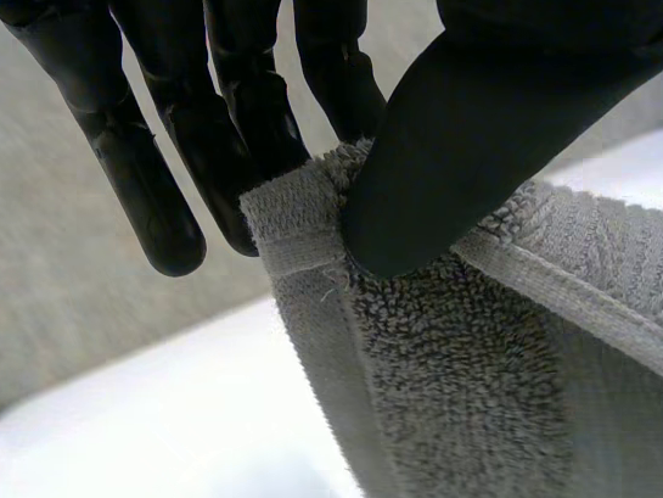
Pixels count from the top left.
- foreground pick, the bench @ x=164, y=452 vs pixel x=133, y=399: the bench @ x=164, y=452
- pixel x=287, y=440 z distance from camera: 14.4 in
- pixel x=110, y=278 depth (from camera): 25.7 in
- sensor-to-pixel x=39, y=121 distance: 23.3 in
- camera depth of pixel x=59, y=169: 24.0 in
